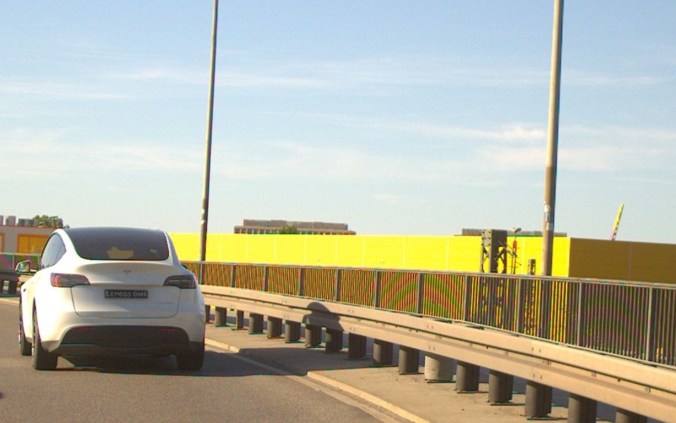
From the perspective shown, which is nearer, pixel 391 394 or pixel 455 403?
pixel 455 403

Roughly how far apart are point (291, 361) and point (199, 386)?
13.7 feet

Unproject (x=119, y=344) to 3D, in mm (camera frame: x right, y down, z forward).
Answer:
(-2338, 1409, 22728)

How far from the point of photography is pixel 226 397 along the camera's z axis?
1919 centimetres

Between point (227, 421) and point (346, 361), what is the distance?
6772mm

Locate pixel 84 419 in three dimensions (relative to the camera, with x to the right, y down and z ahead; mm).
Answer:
(-2011, 1642, 16834)

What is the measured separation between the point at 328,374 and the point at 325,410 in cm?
420

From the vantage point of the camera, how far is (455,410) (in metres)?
17.4

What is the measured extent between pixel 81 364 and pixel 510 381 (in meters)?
6.63

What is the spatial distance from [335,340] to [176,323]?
483 centimetres

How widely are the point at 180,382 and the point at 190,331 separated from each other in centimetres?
220

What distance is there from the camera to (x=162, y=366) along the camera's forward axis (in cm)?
2339

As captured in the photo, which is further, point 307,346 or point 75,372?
point 307,346

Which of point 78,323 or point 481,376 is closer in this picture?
point 481,376

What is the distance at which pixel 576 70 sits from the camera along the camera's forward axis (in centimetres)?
2793

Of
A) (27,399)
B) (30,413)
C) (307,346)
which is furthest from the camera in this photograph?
(307,346)

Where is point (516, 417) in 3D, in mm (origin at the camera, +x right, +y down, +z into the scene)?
(1399, 1605, 16720)

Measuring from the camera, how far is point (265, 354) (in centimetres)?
2590

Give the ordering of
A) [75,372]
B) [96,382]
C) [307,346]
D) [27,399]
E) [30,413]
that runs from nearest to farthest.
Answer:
[30,413] → [27,399] → [96,382] → [75,372] → [307,346]

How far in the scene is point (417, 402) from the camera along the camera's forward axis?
18276 mm

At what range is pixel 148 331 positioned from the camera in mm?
22776

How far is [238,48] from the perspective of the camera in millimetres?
48424

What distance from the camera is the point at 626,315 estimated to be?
24.4 metres
